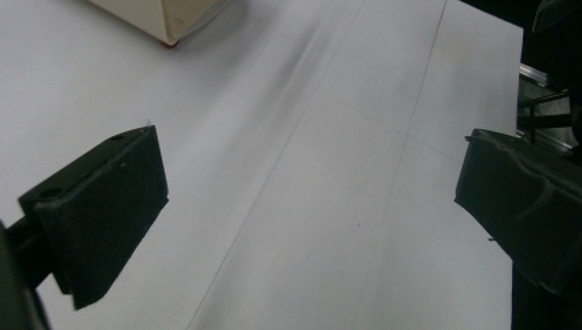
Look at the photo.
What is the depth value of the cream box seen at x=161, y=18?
about 21.7 centimetres

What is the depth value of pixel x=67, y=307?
about 16.4 centimetres

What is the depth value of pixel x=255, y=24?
about 29.3 centimetres

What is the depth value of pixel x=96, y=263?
about 6.3 centimetres

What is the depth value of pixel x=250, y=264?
about 19.3 centimetres

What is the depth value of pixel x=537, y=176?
about 6.4 centimetres

